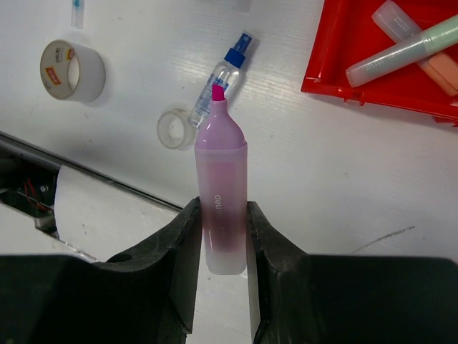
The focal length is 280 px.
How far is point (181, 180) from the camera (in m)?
0.412
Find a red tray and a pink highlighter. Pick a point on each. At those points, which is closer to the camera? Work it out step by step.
Red tray: pixel (348, 37), depth ≈ 30.0 cm
Pink highlighter: pixel (222, 148), depth ≈ 12.5 cm
Comparison: 12.5 < 30.0
Closer to the camera: pink highlighter
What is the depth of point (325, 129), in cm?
33.3
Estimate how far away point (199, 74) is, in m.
0.379
